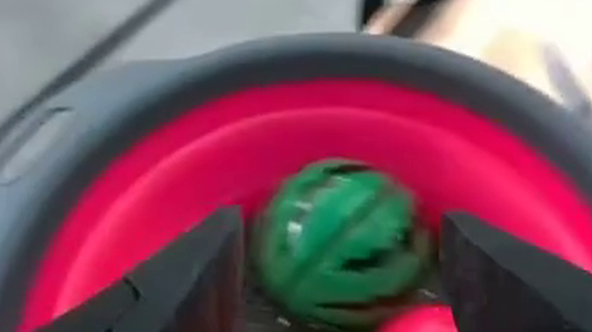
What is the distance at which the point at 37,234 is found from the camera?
0.579 ft

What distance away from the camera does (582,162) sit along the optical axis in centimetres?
17.1

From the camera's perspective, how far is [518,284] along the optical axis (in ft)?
0.253

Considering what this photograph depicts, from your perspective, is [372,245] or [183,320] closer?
[183,320]

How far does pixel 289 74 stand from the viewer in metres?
0.206

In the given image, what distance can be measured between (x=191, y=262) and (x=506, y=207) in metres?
0.147

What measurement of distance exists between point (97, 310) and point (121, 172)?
0.135 metres

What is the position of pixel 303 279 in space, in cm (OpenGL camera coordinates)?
(0.2, -3.6, -18.2)

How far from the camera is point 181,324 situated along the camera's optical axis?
68 mm

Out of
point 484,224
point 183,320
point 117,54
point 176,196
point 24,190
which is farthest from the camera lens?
point 117,54

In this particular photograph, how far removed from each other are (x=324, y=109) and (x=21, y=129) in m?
0.110

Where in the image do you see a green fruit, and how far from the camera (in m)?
[338, 241], 0.180 m

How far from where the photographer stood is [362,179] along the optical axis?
191mm

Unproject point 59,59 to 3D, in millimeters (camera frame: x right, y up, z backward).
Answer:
(-739, 333, -1713)

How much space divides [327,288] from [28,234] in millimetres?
95

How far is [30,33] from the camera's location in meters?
1.790

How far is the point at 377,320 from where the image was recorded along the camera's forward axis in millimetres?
186
